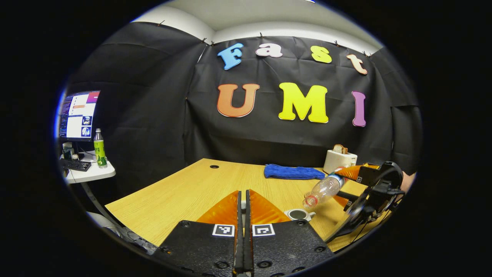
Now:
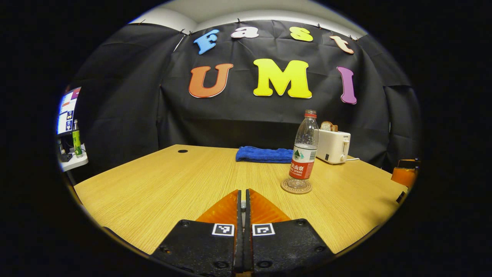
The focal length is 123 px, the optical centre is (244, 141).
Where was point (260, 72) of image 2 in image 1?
[285, 96]
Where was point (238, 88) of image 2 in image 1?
[264, 110]
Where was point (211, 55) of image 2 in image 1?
[237, 73]
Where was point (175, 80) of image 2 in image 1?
[202, 95]
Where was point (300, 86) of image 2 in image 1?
[319, 112]
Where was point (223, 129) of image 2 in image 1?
[250, 147]
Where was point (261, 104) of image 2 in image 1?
[284, 127]
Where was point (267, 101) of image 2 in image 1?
[290, 124]
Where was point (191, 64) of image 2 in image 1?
[218, 79]
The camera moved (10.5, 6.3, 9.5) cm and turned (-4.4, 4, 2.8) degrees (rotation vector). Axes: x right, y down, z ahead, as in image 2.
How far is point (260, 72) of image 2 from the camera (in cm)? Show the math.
In image 1: (285, 96)
Lens distortion: too large to triangulate
Depth by eye ≈ 61.9 cm
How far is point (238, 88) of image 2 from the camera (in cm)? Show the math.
In image 1: (264, 110)
Lens distortion: too large to triangulate
Depth by eye ≈ 65.4 cm
